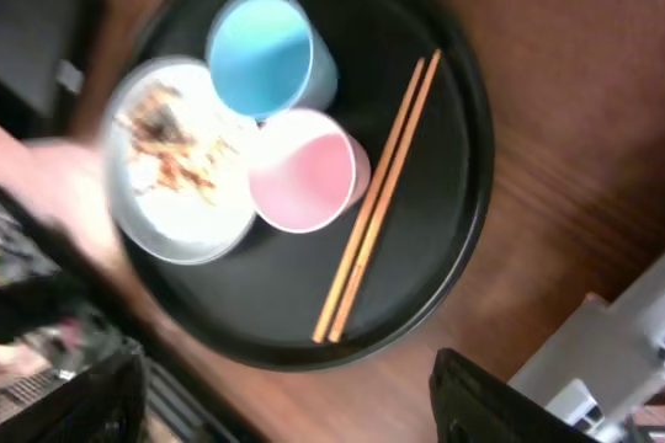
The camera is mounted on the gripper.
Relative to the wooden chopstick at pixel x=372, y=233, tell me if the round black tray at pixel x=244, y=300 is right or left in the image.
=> Left
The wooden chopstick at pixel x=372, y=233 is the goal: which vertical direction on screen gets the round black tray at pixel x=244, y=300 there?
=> Up
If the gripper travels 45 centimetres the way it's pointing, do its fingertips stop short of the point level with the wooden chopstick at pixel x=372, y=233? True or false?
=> False
